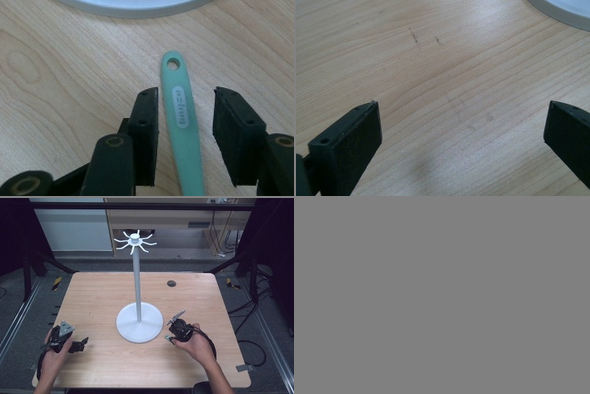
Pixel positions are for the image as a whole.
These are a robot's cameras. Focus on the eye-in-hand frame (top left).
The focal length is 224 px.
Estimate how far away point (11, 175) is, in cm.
13.0
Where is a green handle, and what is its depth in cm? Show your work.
Position in the image: (183, 137)
Edges: (169, 135), (197, 131)
Size in pixels = √((197 − 169)² + (135 − 131)²) = 28 px
Real size ≈ 1.7 cm
Distance = focal length × real size / size in pixels = 224 × 1.7 / 28 = 13.6 cm
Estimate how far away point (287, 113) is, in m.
0.14
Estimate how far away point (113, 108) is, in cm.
13.8
